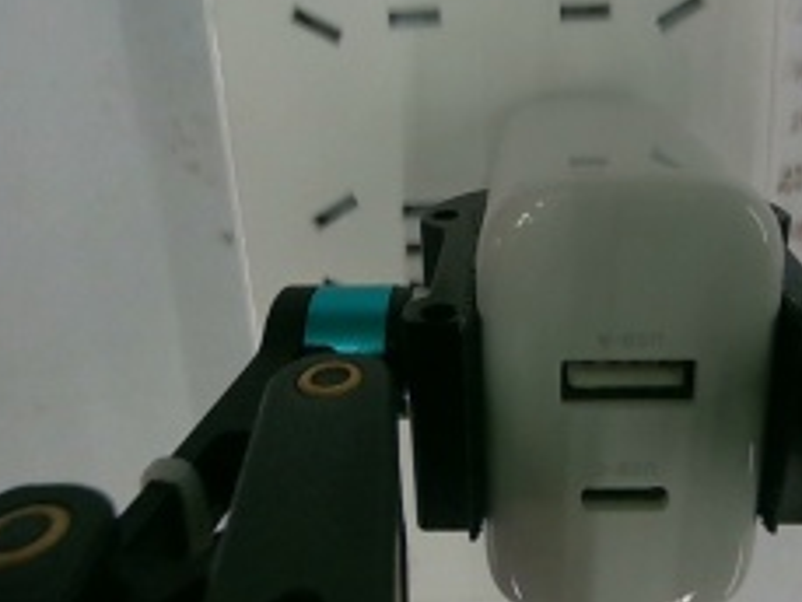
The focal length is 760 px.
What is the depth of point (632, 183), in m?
0.072
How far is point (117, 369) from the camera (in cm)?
15.4
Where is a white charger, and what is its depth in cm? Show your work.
Position in the image: (628, 250)
Edge pixels: (485, 355), (768, 355)
Span in the image = 768 - 485 = 283 px
True span ≈ 2.9 cm
Distance = focal length · true span / span in the image = 760 · 2.9 / 283 = 7.8 cm
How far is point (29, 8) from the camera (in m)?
0.135
